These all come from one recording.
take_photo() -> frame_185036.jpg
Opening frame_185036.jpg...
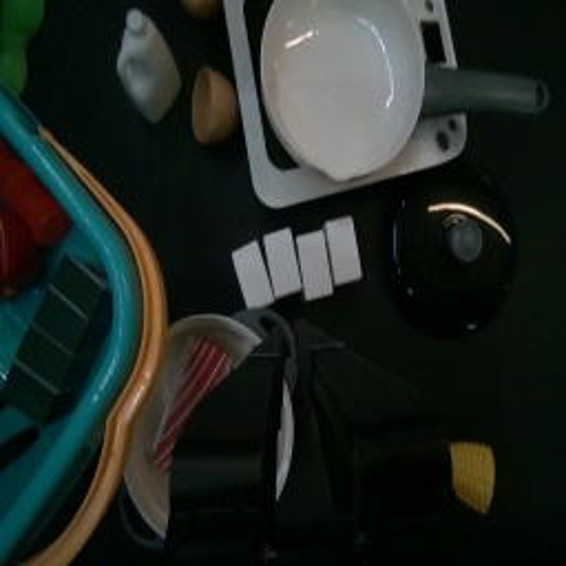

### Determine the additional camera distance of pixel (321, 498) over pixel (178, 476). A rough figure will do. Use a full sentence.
Compared with pixel (178, 476), pixel (321, 498) is farther from the lens by 0.20 m.

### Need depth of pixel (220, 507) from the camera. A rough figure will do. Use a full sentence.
The range from the camera to pixel (220, 507) is 0.07 m.

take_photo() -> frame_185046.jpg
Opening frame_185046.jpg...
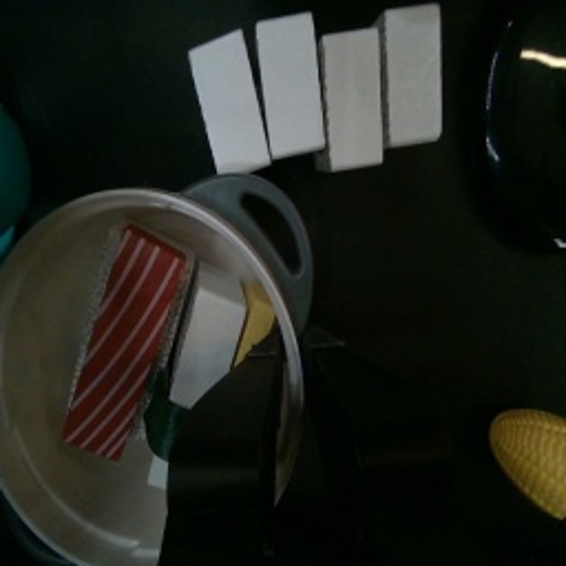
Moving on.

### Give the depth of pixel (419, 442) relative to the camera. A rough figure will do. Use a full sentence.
From the lens, pixel (419, 442) is about 0.07 m away.

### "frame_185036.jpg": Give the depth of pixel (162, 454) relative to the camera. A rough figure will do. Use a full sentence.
Pixel (162, 454) has a depth from the camera of 0.25 m.

